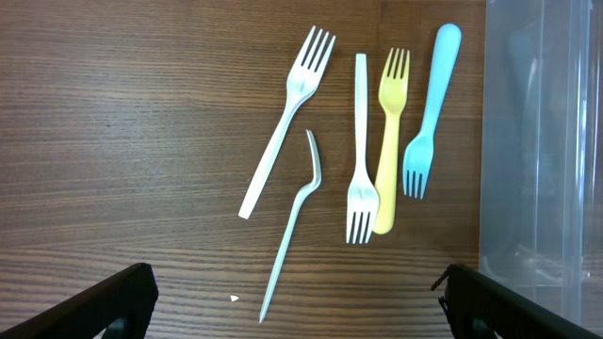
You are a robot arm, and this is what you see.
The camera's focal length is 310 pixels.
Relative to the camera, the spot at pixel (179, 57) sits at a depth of 25.5 centimetres.
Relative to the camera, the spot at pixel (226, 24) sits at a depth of 25.8 centimetres.
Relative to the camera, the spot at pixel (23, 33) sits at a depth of 24.3 centimetres.
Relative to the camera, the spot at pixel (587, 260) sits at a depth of 29.0 centimetres.
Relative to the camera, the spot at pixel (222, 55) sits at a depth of 25.8 centimetres.
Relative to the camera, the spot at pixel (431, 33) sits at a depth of 27.5 centimetres.
